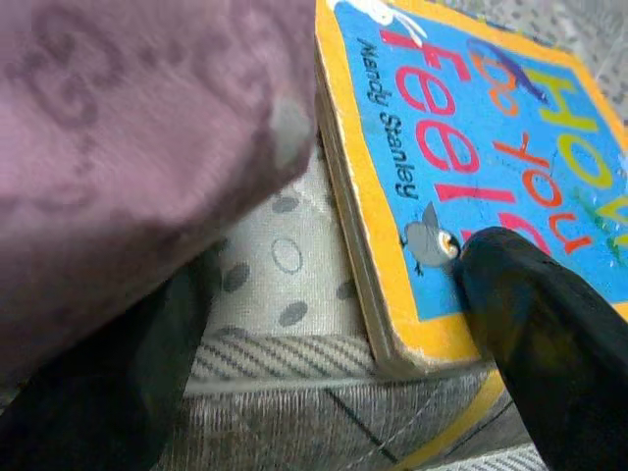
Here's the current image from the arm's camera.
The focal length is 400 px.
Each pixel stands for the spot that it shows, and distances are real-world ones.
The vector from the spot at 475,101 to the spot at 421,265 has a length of 8.0 cm.
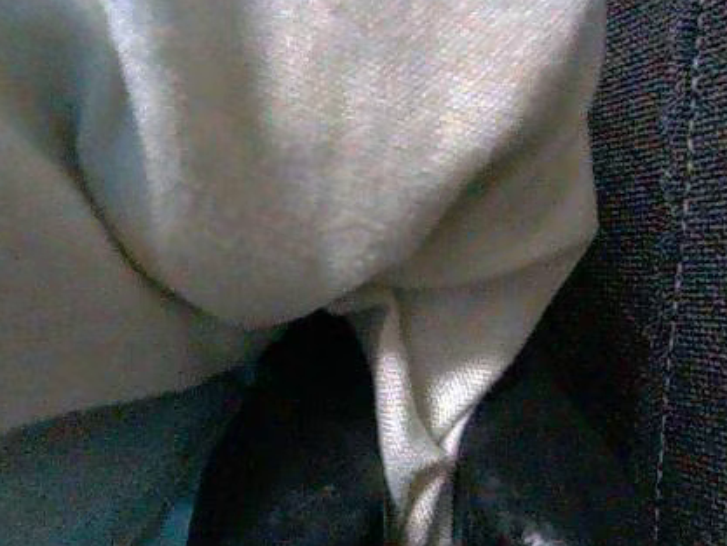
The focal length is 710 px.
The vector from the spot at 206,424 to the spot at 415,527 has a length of 2.4 cm.
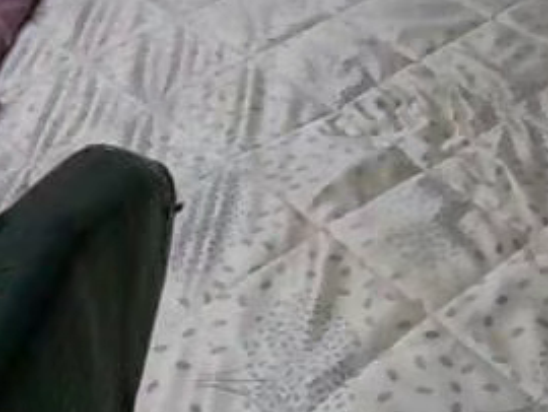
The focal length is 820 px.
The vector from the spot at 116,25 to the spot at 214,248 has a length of 27.9 cm.
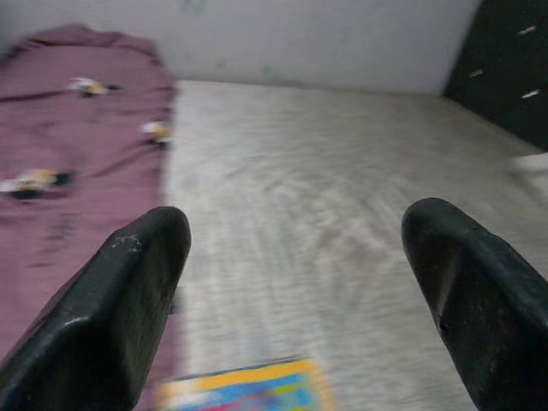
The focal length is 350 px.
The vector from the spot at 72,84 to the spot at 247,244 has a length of 75.8 cm.
